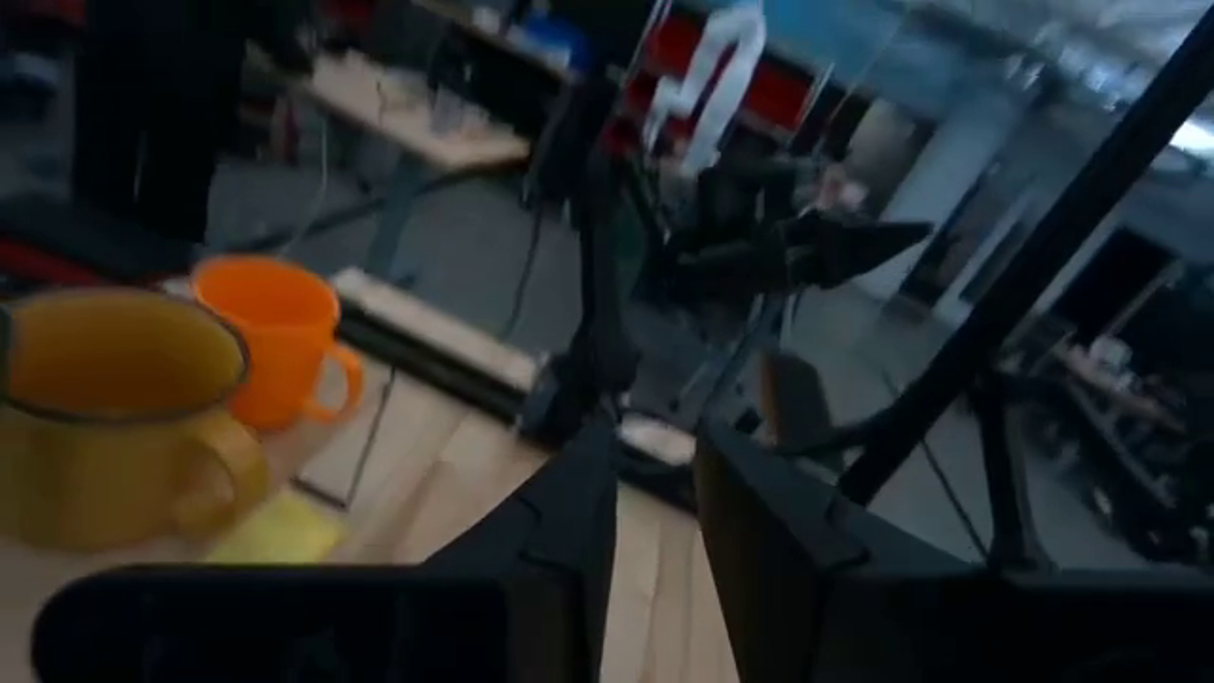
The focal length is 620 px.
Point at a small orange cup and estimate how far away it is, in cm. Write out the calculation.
Position in the image: (275, 302)
Edges: (256, 257), (304, 415)
Size in pixels = √((304 - 256)² + (415 - 257)²) = 165 px
True size ≈ 11.5 cm
Depth = focal length · true size / size in pixels = 620 · 11.5 / 165 = 43.2 cm
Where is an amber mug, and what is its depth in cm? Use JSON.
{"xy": [133, 463], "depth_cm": 28.2}
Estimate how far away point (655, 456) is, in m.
0.84
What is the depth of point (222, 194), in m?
2.77
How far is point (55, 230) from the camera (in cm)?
150.9
